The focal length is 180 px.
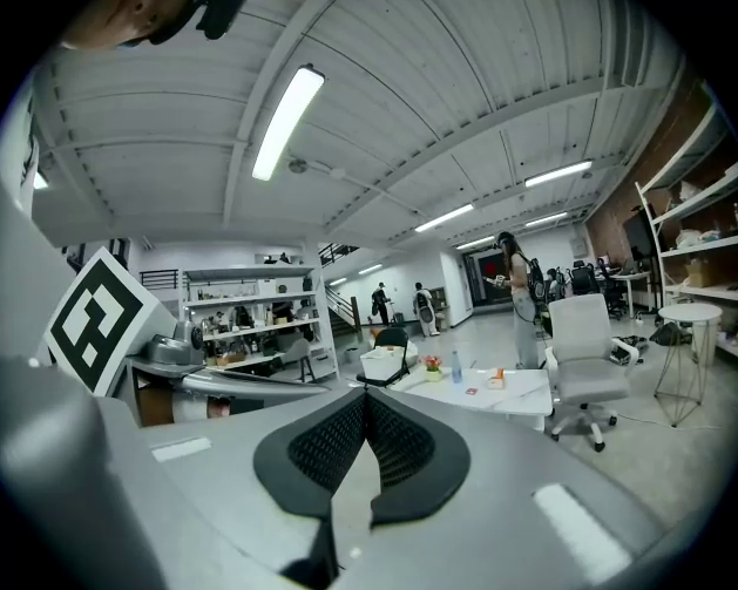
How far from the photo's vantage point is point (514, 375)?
2.973ft

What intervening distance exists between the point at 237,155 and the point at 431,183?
2.720 metres

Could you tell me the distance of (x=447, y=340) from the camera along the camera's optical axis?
3722 millimetres

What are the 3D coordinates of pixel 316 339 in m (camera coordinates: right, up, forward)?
(-0.951, -0.802, 3.066)

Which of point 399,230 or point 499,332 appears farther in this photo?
point 399,230

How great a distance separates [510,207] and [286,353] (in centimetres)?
563.8

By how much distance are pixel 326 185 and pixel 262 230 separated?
137.7 centimetres

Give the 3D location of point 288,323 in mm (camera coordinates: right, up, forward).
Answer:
(-1122, -387, 2314)

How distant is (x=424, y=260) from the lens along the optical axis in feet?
17.004

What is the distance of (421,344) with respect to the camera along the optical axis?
3.902 metres

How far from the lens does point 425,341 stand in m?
4.038

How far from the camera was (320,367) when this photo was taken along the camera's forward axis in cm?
245.5

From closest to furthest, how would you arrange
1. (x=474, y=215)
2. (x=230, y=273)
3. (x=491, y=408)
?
(x=491, y=408) → (x=230, y=273) → (x=474, y=215)

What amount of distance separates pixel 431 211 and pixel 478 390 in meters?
3.640

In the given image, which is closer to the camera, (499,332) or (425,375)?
(425,375)

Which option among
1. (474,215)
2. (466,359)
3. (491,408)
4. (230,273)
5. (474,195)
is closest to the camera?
(491,408)

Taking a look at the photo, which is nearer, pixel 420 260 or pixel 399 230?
pixel 399 230

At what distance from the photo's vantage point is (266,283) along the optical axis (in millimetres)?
2205

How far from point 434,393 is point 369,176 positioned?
272.7 centimetres

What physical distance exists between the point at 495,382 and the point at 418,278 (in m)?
4.600

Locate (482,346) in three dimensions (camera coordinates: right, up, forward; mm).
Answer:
(2039, -911, 2794)

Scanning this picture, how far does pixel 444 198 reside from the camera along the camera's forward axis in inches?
121.99

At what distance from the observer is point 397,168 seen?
218.9 centimetres
